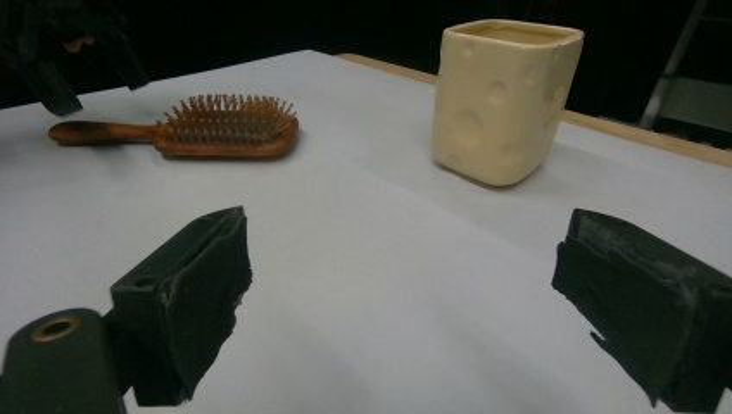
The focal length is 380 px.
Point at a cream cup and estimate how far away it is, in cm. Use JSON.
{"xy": [503, 99], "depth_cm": 25.7}
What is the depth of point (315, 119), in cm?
42.0
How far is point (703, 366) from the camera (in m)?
0.061
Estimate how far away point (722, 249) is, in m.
0.243
